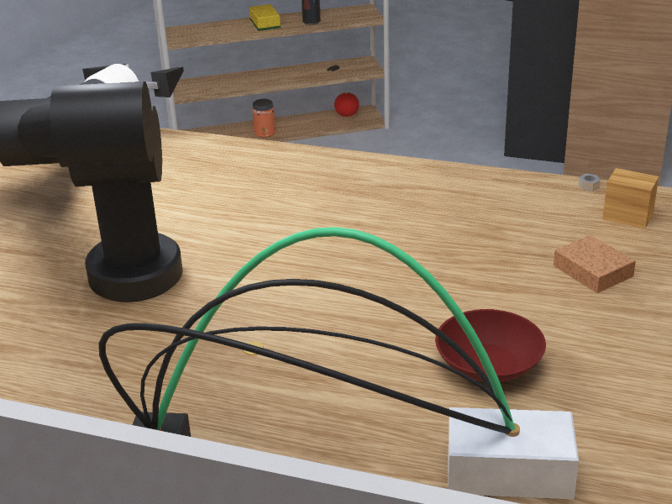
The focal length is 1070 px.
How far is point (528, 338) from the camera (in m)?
1.189
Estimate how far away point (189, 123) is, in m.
3.360
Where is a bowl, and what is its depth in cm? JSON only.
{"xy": [500, 340], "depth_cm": 120.8}
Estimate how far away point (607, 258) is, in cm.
131.3
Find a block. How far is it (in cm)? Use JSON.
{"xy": [630, 197], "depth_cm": 140.1}
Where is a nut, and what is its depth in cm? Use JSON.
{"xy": [589, 182], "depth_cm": 149.6}
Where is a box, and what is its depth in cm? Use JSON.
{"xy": [594, 264], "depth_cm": 130.3}
